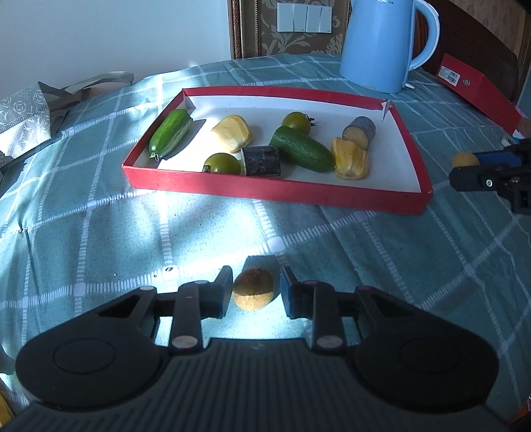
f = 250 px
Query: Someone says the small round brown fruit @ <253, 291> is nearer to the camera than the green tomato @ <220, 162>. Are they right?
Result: yes
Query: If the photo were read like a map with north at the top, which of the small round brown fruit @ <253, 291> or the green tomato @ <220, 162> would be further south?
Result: the small round brown fruit
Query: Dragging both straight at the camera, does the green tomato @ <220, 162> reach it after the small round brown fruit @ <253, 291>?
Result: yes
